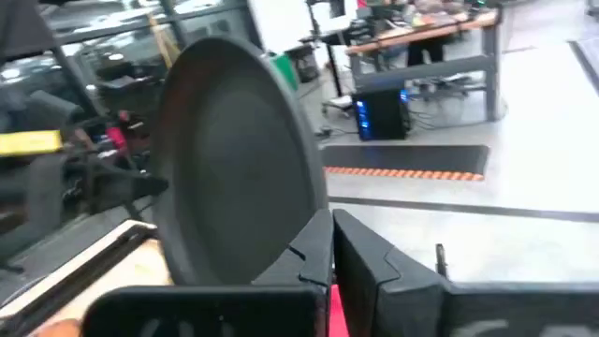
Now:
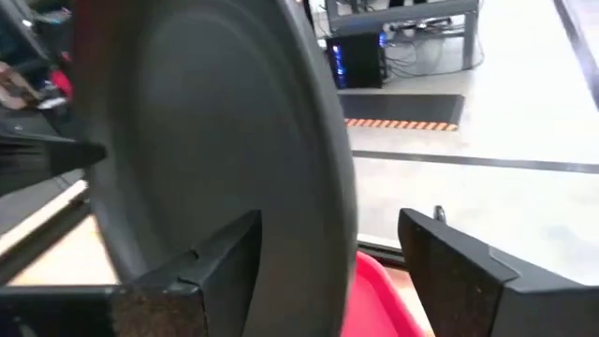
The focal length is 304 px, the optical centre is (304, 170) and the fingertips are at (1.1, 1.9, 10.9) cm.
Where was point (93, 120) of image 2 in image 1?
[163, 160]
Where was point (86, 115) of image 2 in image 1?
[159, 156]
